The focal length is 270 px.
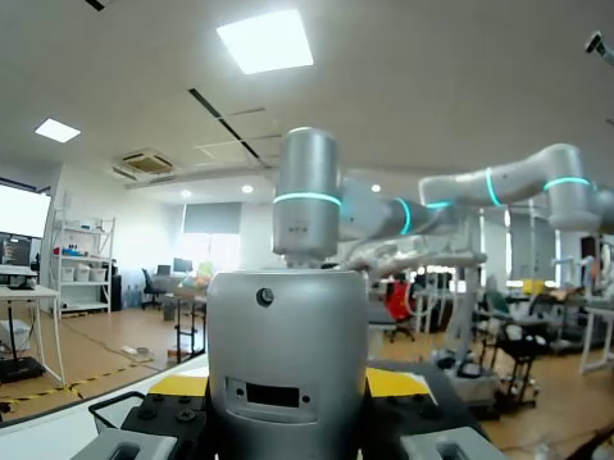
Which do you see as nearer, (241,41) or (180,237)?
(241,41)

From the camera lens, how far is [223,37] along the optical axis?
1510mm

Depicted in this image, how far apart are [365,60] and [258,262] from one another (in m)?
4.335

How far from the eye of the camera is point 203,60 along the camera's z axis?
1.806 metres

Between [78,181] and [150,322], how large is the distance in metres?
2.910

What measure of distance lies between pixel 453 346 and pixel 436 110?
2.243 metres

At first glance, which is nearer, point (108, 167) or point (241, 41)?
point (241, 41)

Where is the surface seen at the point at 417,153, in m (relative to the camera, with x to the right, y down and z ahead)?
(1.492, -1.062, 3.376)

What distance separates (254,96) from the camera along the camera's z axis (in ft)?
7.834

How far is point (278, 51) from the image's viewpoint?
5.612ft

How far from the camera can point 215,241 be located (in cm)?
553.6

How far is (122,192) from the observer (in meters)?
4.622

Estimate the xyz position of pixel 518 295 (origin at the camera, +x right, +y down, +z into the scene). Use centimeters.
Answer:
(381.9, 105.3, 367.9)

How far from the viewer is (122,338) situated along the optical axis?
103.92 inches

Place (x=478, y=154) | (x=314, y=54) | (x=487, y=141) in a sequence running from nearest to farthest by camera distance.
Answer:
1. (x=314, y=54)
2. (x=487, y=141)
3. (x=478, y=154)

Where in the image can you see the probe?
(287, 451)

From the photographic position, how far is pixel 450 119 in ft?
8.085

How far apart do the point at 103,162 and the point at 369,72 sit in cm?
419.9
